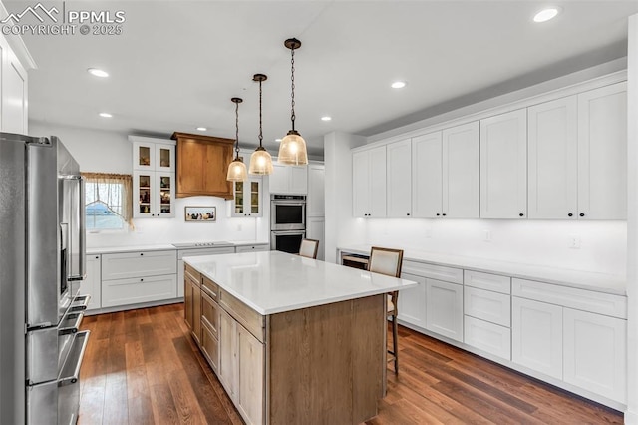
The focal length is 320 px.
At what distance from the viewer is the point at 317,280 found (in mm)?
2354

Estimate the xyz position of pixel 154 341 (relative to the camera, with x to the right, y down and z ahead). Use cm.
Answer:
(-177, 138, 347)

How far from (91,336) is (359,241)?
3.66 m

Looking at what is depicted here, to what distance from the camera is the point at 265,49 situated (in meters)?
2.46

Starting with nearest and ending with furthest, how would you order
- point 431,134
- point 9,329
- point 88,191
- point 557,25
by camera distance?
1. point 9,329
2. point 557,25
3. point 431,134
4. point 88,191

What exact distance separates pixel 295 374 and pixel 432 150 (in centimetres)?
296

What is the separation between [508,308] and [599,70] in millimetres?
2175

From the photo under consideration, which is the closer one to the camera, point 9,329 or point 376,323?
point 9,329

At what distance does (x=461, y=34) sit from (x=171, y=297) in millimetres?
4798

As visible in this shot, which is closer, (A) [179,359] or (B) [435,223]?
(A) [179,359]

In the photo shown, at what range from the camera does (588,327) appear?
7.67ft

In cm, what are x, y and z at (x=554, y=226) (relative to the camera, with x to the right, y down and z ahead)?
(220, 13, 302)

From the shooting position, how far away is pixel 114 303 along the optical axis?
4.42 metres

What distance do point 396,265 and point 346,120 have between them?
2.37m

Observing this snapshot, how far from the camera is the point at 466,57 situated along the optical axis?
8.52 feet

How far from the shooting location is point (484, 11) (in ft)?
6.56

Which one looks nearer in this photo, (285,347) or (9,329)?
(9,329)

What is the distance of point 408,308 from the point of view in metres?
3.74

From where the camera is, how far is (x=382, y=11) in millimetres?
2006

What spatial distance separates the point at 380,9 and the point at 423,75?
44.0 inches

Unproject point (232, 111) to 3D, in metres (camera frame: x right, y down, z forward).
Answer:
(-1.06, -1.24, 3.97)

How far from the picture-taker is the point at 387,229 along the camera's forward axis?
4.82m

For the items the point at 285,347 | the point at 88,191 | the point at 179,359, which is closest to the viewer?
the point at 285,347
